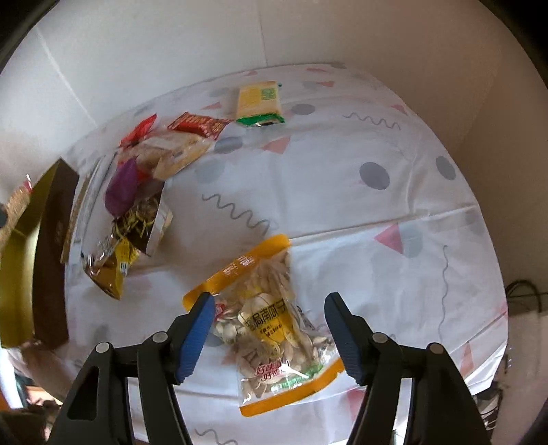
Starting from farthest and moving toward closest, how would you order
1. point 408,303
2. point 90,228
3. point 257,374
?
point 90,228 → point 408,303 → point 257,374

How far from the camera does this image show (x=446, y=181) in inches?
6.04

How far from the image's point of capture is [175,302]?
13.7 centimetres

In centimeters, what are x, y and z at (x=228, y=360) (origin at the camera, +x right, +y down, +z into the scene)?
(-2.7, 8.0, 12.0)

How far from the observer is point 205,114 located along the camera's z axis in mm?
222

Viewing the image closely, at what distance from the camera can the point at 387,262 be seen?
0.134 m

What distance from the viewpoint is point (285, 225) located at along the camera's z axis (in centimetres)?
15.2

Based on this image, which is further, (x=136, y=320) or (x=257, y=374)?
(x=136, y=320)

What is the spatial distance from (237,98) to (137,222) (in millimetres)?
206

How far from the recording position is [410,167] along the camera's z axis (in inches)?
6.36

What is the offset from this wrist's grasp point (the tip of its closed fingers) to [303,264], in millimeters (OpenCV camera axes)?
(22, -19, 11)

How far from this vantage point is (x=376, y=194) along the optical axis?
0.154 m

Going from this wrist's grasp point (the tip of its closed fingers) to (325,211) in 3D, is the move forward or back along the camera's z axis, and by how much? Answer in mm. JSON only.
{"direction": "forward", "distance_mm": 24}

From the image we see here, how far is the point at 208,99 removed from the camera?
0.239 m

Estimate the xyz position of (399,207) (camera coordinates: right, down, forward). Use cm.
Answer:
(10.6, -2.5, 14.8)

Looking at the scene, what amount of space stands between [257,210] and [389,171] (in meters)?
0.125

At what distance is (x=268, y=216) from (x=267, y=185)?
0.030 m

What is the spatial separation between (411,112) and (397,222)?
0.614 feet

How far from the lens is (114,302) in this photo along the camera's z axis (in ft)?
0.459

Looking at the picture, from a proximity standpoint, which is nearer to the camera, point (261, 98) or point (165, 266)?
point (165, 266)

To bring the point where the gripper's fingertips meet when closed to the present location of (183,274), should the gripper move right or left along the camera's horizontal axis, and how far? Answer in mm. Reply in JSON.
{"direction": "left", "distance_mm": 65}

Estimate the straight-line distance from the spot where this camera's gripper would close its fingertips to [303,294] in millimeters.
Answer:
21

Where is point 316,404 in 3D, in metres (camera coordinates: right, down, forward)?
(0.030, 0.106, 0.101)

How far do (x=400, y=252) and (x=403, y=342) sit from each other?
0.067m

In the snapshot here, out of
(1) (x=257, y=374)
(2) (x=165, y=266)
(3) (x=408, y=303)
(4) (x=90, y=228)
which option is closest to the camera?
(1) (x=257, y=374)

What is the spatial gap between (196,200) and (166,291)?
0.080m

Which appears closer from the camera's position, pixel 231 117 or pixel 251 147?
pixel 251 147
